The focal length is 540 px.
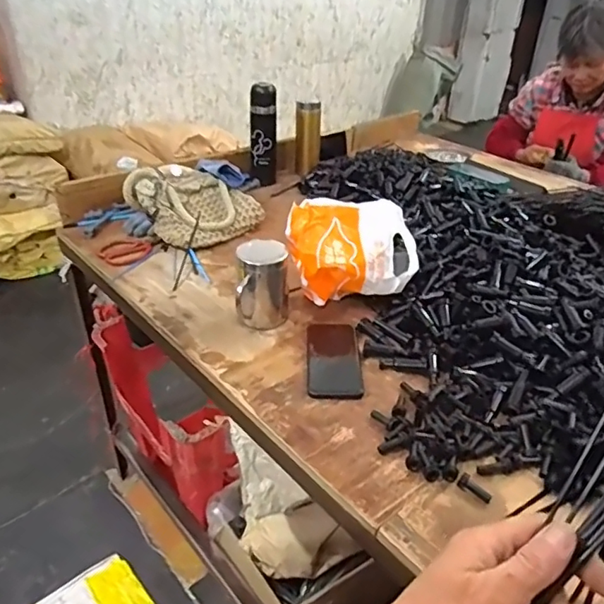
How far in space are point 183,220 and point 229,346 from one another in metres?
0.358

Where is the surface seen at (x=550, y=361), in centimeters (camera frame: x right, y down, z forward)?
(33.2, 8.0, 72.4)

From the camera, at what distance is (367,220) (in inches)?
33.49

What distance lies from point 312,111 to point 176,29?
1560mm

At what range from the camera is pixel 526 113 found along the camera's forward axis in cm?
166.7

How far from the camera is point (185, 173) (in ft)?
3.752

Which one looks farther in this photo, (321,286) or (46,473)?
(46,473)

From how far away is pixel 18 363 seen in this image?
5.966ft

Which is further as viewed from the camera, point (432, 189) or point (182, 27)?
point (182, 27)

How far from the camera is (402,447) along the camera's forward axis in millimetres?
634

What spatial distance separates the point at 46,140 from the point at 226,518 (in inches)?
64.80

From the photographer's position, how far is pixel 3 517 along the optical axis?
1362mm

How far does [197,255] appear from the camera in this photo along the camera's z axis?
3.308ft

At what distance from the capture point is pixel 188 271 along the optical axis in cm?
97.0

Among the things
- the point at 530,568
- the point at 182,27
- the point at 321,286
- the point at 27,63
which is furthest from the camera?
the point at 182,27

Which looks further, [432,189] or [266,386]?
[432,189]

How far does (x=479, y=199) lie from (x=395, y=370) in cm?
50.9

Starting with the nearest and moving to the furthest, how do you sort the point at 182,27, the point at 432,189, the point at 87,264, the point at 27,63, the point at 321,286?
1. the point at 321,286
2. the point at 87,264
3. the point at 432,189
4. the point at 27,63
5. the point at 182,27

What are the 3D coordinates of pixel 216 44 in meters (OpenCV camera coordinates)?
(-0.416, -1.252, 2.623)

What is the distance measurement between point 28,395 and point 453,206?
138.6cm

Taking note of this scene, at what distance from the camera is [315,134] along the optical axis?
1.326m

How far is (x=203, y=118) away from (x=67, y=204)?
186.8 centimetres

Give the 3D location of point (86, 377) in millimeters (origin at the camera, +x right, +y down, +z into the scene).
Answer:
(-667, 235, 1672)
